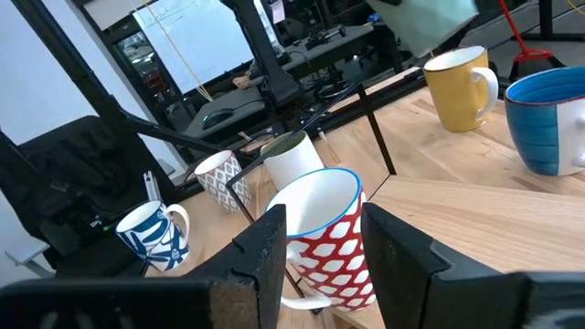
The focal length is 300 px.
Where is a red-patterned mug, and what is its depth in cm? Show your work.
Position in the image: (324, 196)
Opposite edges: (313, 171), (326, 306)
Apparent size = √((326 − 313)² + (306 − 171)²) = 136 px
Physical size ≈ 11.8 cm
Distance = focal length × physical size ÷ apparent size = 300 × 11.8 ÷ 136 = 26.0 cm
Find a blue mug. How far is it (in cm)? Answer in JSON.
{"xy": [553, 151], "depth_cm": 31.9}
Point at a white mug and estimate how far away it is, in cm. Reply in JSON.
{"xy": [295, 160], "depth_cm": 51.3}
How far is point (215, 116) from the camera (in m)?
1.012
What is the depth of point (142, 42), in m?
2.903
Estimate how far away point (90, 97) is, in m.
0.613
